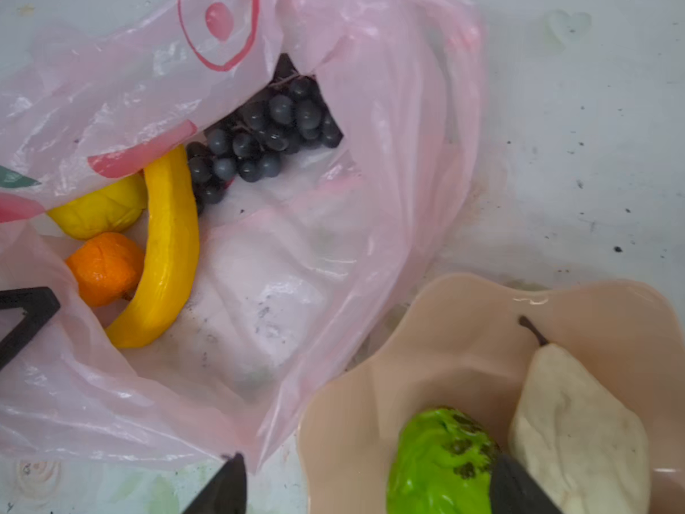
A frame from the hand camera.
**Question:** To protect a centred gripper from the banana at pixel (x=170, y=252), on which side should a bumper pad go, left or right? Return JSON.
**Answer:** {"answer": "left"}

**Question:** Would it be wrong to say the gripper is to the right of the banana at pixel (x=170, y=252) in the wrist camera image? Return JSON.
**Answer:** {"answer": "no"}

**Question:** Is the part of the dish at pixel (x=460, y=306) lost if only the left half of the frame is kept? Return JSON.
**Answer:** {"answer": "yes"}

